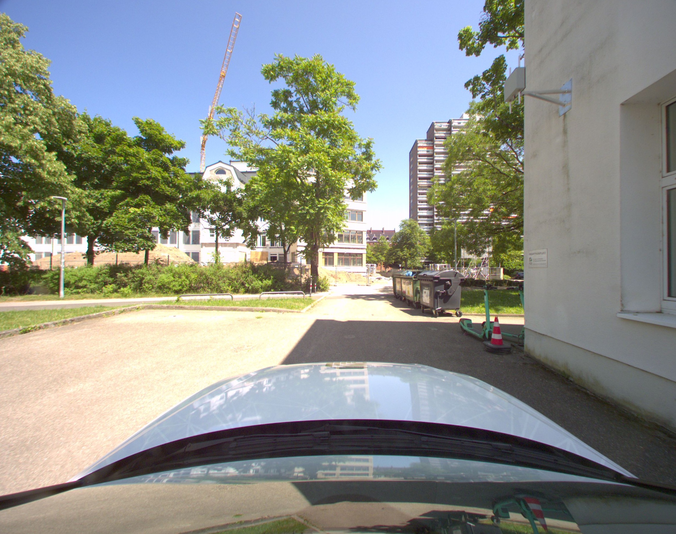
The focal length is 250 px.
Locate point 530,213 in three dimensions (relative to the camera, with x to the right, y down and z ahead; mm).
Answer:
(3100, -850, 4180)

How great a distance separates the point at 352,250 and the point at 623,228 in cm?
4400

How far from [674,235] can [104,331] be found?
33.9 feet

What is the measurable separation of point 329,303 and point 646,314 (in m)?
9.60

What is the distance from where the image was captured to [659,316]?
2.73 m

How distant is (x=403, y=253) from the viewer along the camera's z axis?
181 feet

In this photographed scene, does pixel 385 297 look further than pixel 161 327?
Yes

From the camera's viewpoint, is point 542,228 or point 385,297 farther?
point 385,297

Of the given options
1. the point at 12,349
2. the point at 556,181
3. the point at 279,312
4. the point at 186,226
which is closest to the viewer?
the point at 556,181

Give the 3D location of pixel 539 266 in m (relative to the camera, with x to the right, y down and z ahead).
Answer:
(3.08, 0.01, 3.95)

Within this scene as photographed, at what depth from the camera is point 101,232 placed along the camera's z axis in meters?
14.9

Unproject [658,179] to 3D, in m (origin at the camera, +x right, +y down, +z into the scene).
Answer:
(3.43, -0.93, 2.74)

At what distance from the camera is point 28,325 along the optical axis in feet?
21.1

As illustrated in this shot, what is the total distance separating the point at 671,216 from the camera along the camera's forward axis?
3201 mm

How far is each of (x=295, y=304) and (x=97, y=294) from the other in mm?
11174

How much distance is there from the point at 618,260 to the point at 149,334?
27.3 feet

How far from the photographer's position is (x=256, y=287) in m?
14.4

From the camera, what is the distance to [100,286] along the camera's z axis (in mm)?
13050

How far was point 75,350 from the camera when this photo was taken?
491cm

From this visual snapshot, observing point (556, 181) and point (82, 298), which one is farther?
point (82, 298)

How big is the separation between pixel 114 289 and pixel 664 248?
61.1 feet

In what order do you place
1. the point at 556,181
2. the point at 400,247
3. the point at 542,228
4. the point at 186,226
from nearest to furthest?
the point at 556,181 → the point at 542,228 → the point at 186,226 → the point at 400,247

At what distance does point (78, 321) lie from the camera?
6846mm
